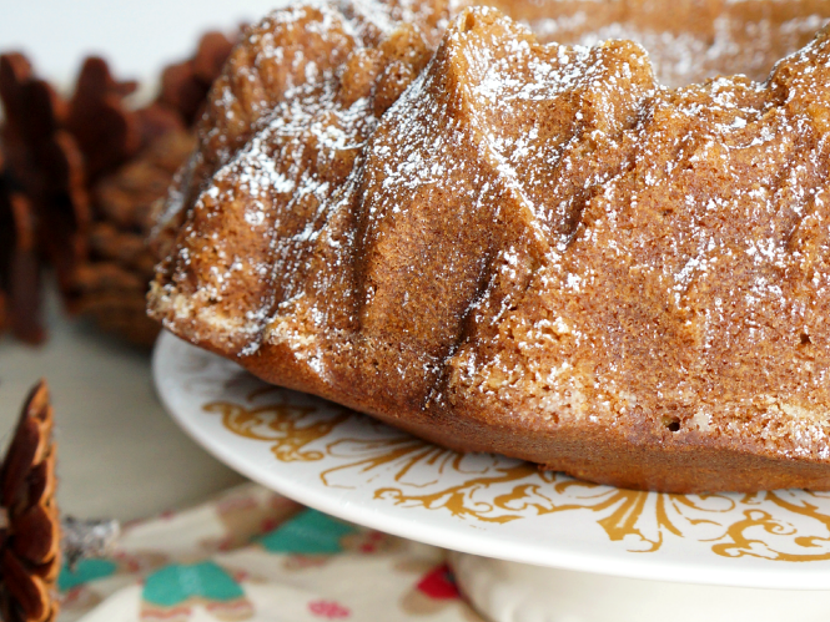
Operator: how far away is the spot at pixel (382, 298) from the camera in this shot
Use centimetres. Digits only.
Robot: 28.8
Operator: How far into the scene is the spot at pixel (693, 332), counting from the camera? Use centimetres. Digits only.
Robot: 27.0
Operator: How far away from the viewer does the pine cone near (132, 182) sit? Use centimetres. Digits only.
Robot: 47.2
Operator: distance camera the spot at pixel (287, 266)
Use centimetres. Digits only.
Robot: 30.6
